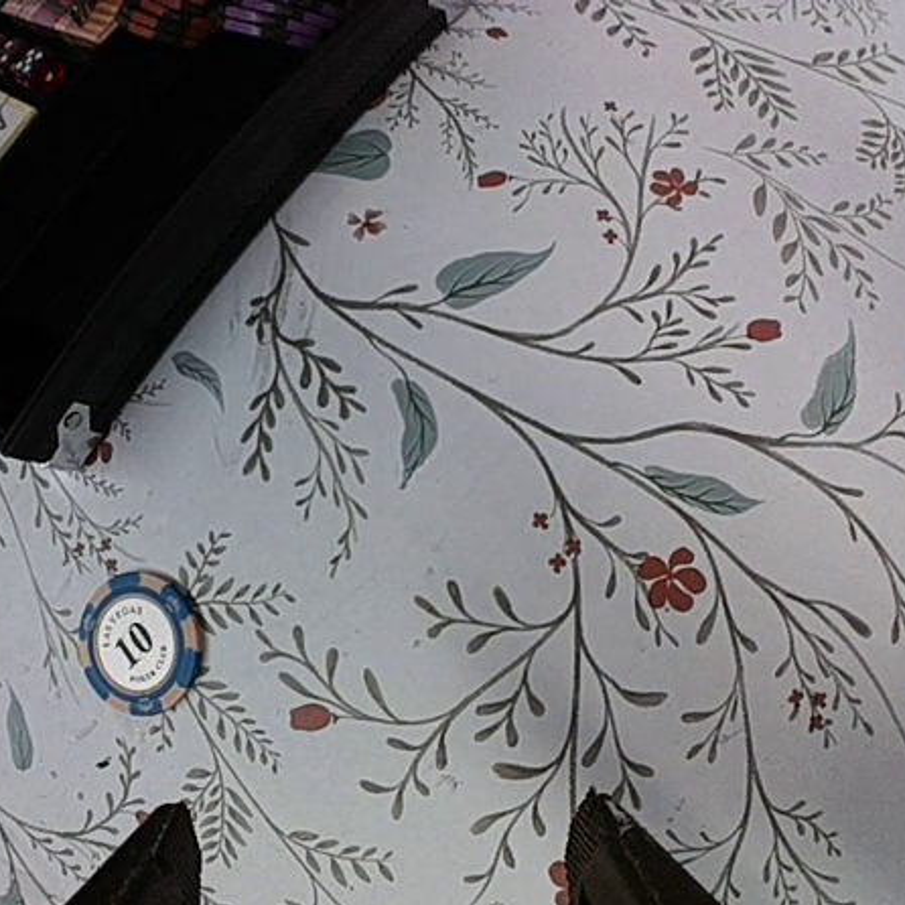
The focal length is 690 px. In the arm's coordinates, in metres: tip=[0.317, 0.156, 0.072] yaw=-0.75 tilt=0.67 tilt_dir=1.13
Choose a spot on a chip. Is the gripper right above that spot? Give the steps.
Chip: at (138, 630)
Spot straight below the gripper: (447, 753)
Gap right in the picture ~ -0.082 m
Gap up in the picture ~ 0.030 m
Picture right, in the arm's axes = (cos(yaw), sin(yaw)) = (cos(-0.75), sin(-0.75)) = (0.732, -0.682)
Picture up, in the arm's axes = (-sin(yaw), cos(yaw)) = (0.682, 0.732)
Move = gap right * picture right + gap up * picture up = -0.082 * (0.732, -0.682) + 0.030 * (0.682, 0.732) = (-0.040, 0.078) m
New position = tip + move = (0.317, 0.156) + (-0.040, 0.078) = (0.277, 0.234) m
Distance to move = sqrt((-0.040)**2 + 0.078**2) = 0.088 m
Lined up (within 0.02 m)? 0.088 >= 0.02, so no
